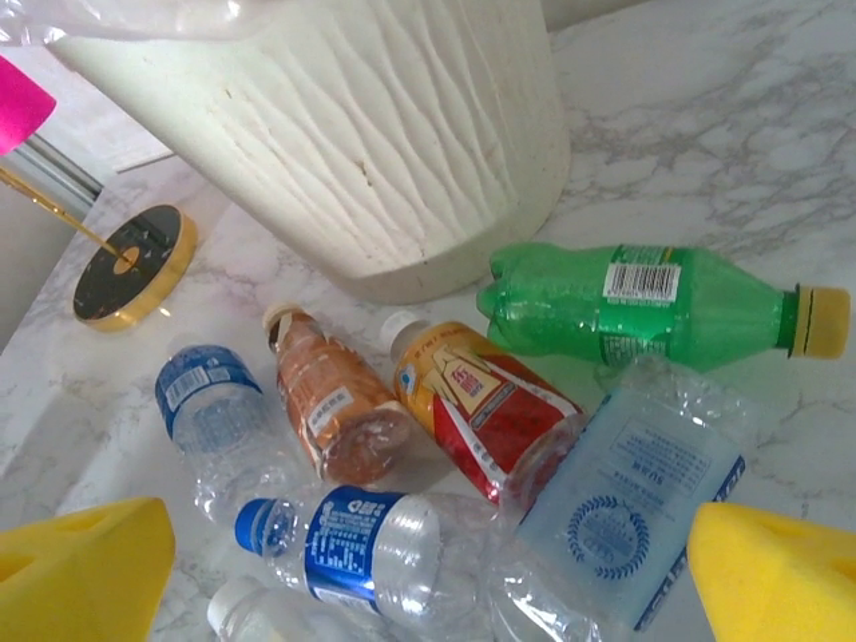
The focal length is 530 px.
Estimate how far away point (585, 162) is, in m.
0.366
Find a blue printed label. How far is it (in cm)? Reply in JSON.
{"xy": [349, 518], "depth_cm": 24.3}
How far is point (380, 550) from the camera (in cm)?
22.5
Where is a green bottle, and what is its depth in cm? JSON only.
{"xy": [613, 304], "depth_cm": 23.7}
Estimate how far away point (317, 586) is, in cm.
24.2
